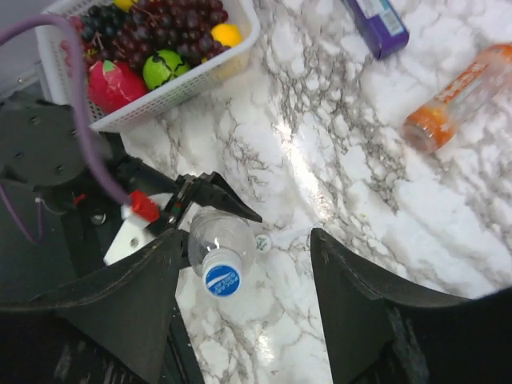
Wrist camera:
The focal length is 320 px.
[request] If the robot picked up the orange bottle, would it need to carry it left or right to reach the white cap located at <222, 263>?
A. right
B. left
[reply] B.
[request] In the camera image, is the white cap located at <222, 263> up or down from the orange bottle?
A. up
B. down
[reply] B.
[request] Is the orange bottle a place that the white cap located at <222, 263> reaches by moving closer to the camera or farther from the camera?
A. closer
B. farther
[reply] B.
